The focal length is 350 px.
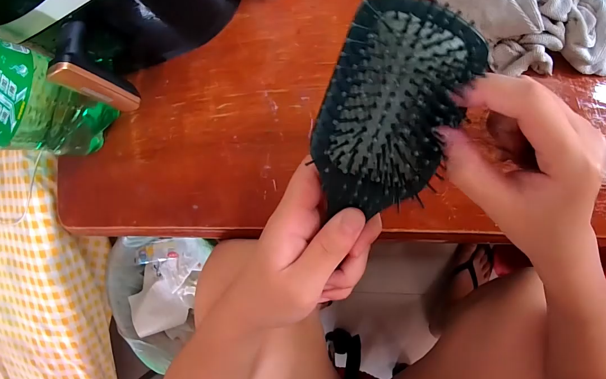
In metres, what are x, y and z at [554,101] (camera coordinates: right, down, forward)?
(0.103, -0.041, 0.112)

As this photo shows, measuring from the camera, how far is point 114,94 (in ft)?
0.989

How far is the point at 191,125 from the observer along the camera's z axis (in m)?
0.349

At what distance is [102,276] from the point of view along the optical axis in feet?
1.801

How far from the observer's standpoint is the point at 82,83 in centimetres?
25.8

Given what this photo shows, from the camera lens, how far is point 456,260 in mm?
665

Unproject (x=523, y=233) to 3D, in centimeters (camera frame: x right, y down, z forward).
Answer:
(11.2, 1.9, 14.9)

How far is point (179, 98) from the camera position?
1.161ft

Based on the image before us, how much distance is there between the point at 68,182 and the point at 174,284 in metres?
0.273

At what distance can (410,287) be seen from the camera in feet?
2.371

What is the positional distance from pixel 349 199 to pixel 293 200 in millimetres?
31

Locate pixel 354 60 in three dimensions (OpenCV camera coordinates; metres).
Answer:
(0.023, -0.059, 0.148)

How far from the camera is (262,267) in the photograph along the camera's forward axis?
0.195m

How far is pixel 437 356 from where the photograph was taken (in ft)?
1.228

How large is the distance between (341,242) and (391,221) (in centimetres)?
13.8
